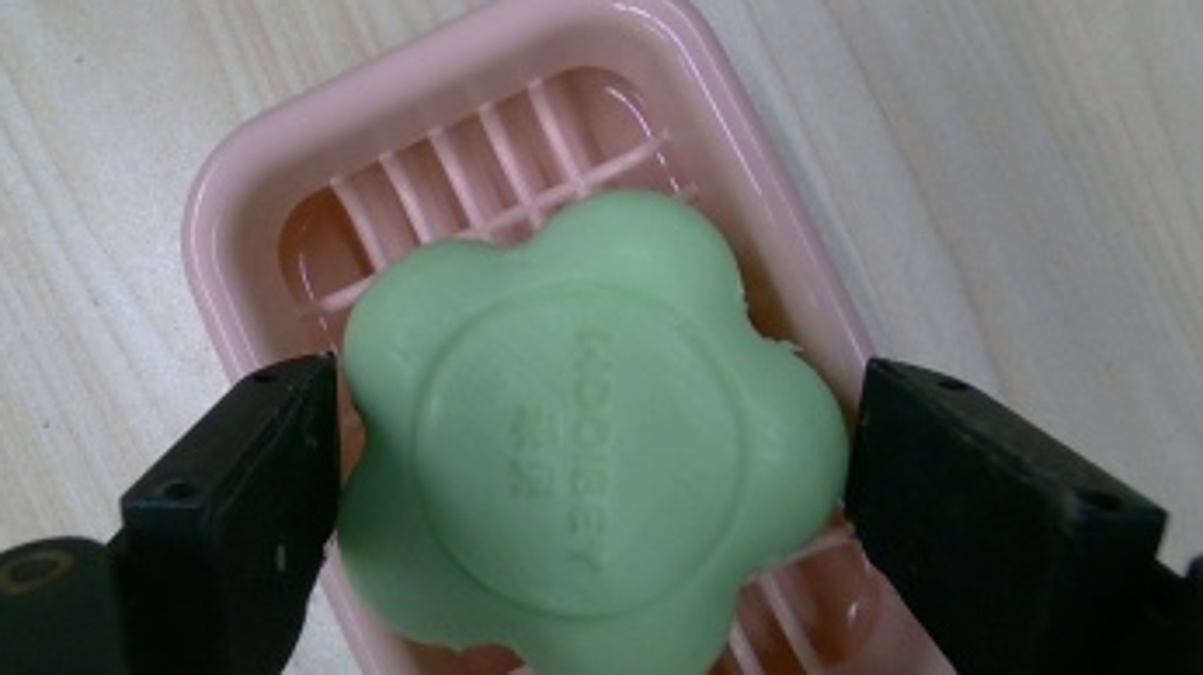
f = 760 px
[request] How wide is the green flower-shaped soap at (606, 454) from the gripper's point of view (cm)? Round it.
[reply] 5 centimeters
[request] How far away from the viewer does the green flower-shaped soap at (606, 454) sit?
a) 9 centimeters
b) 2 centimeters
c) 4 centimeters
[reply] a
[request] From the camera, how far is the soap dish at (564, 99)?
a) 13 centimeters
b) 28 centimeters
c) 3 centimeters
d) 6 centimeters
[reply] a
[request] How far is it from the soap dish at (564, 99) over to the green flower-shaped soap at (606, 454)?
a) 5 centimeters
b) 7 centimeters
[reply] b
